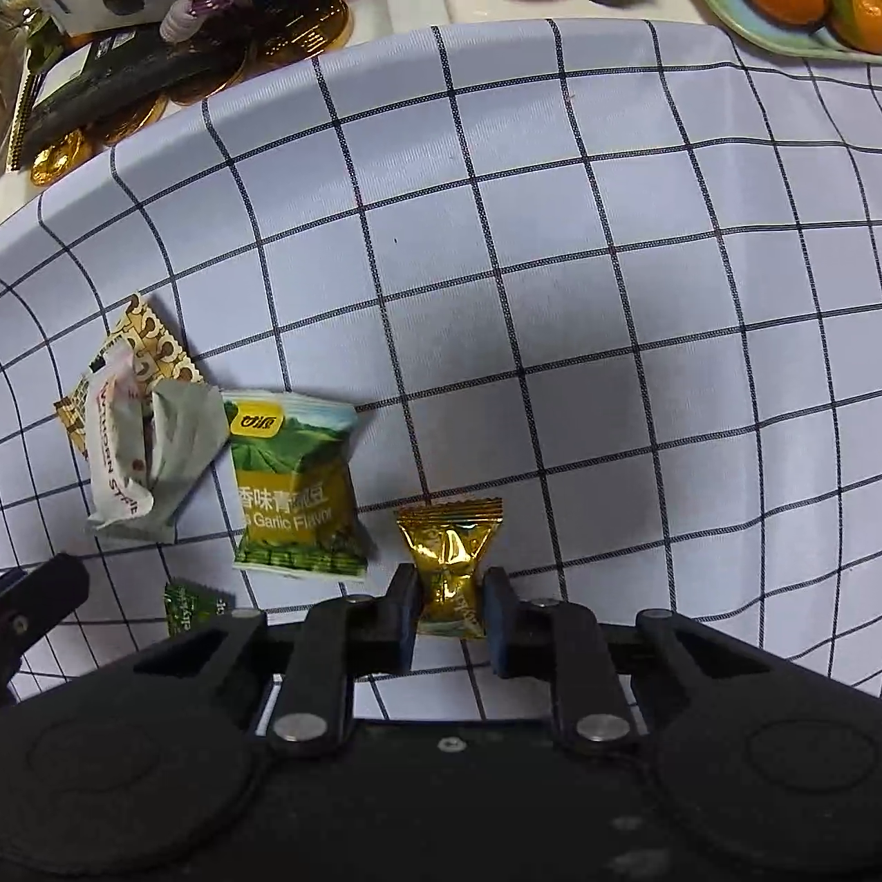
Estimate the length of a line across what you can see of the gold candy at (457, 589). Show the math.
Actual span ≈ 3.8 cm
Endpoints: (448, 502), (463, 639)
Apparent span = √((463 − 448)² + (639 − 502)²) = 138 px
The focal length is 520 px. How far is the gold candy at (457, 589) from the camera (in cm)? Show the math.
Distance from the camera = focal length × actual span ÷ apparent span = 520 × 3.8 ÷ 138 = 14.3 cm
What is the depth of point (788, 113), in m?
0.141
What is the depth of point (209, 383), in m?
0.181
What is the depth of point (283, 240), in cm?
17.0
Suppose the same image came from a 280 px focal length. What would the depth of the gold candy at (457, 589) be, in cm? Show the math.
Distance from the camera = focal length × actual span ÷ apparent span = 280 × 3.8 ÷ 138 = 7.7 cm
